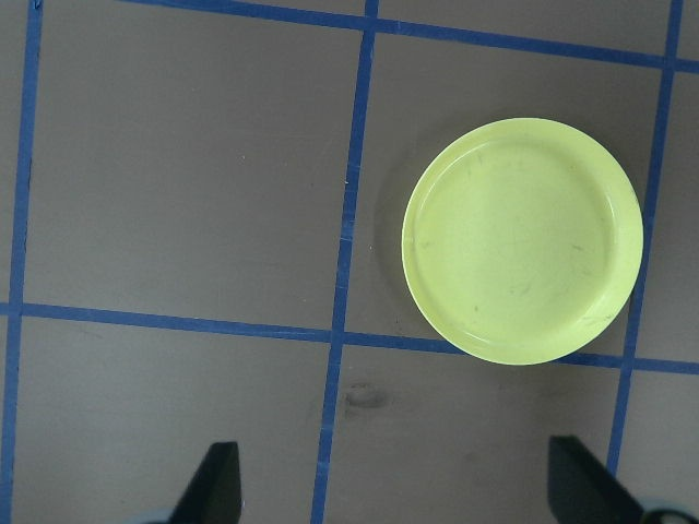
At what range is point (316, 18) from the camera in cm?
37.0

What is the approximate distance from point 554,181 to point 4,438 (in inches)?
18.33

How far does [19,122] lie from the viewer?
0.365m

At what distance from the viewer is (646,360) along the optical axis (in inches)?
16.08

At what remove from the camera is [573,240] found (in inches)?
15.44

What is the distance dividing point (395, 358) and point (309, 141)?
18.0 centimetres

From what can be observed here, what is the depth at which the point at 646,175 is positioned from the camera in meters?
0.394

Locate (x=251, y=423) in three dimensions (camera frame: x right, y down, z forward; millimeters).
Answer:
(-80, 127, 395)

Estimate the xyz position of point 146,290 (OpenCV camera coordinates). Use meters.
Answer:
(-0.156, 0.022, 0.381)

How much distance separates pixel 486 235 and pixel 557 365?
0.121m

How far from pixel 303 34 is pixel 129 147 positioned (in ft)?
0.501

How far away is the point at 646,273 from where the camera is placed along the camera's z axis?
0.402m

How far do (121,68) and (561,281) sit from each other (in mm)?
367

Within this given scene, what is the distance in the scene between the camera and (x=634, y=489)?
16.46 inches

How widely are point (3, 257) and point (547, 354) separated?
41.7 cm

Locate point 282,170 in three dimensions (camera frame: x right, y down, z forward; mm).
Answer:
(-54, -68, 379)

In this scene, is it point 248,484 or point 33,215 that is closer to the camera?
point 33,215

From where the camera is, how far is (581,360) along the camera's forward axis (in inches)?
15.95

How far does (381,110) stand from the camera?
1.243ft
